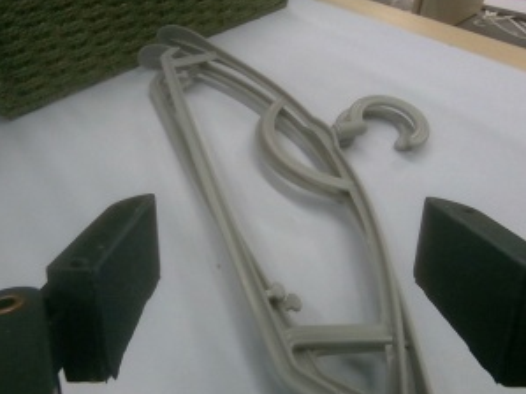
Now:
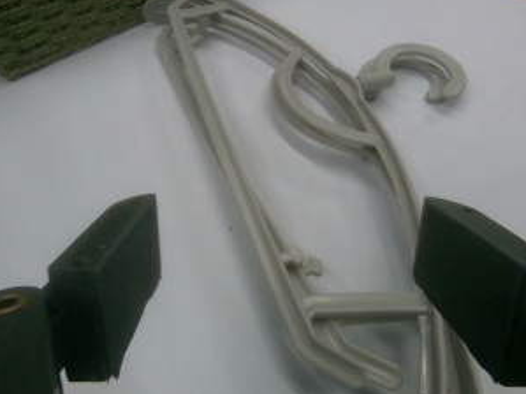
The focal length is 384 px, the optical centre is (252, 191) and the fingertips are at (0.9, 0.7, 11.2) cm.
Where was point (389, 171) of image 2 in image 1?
[360, 214]
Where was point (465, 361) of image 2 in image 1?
[424, 385]
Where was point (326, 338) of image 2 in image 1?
[304, 367]
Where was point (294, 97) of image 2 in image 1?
[277, 143]
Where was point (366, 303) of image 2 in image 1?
[341, 334]
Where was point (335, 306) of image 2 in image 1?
[313, 337]
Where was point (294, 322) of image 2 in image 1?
[277, 351]
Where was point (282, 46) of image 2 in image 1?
[266, 95]
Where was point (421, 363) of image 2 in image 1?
[385, 389]
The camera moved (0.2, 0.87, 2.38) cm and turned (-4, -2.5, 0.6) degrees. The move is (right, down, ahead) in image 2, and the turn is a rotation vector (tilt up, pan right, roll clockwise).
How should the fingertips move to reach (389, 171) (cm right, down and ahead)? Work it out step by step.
Match in image 1: (360, 214)
Lens distortion: small
Corrected for the turn = (360, 214) rotated by (4, 2.5, -0.6) degrees = (378, 186)
Shift in y = 186 − 171 = 15 px
Pixels from centre = 186 − 191 = -5 px
Depth = (focal length × move down − pixels from centre × move ahead) / shift = (384 × 0.87 − (-5) × 2.38) / 15 = (334.08 − (-11.9)) / 15 = 345.98 / 15 = 23.1 cm
Right of the camera = (x − centre x) × depth / focal length = (389 − 252) × 23.1 / 384 = 8.2 cm
Down from the camera = (y − centre y) × depth / focal length = (171 − 191) × 23.1 / 384 = -1.2 cm
From the fingertips = (right, down, depth) − fingertips = (8.2, -1.2, 23.1) − (0.9, 0.7, 11.2) = (7.3, -1.9, 11.9) cm
Between the fingers? no
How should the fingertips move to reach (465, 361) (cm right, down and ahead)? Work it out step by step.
Match in image 1: (424, 385)
Lens distortion: small
Corrected for the turn = (424, 385) rotated by (4, 2.5, -0.6) degrees = (440, 354)
Shift in x = 440 − 465 = -25 px
Pixels from centre = 440 − 252 = 188 px
Depth = (focal length × move right − pixels from centre × move ahead) / shift = (384 × 0.2 − 188 × 2.38) / (-25) = (76.8 − 447.44) / (-25) = -370.64 / (-25) = 14.8 cm
Right of the camera = (x − centre x) × depth / focal length = (465 − 252) × 14.8 / 384 = 8.2 cm
Down from the camera = (y − centre y) × depth / focal length = (361 − 191) × 14.8 / 384 = 6.6 cm
From the fingertips = (right, down, depth) − fingertips = (8.2, 6.6, 14.8) − (0.9, 0.7, 11.2) = (7.3, 5.9, 3.6) cm
Between the fingers? no
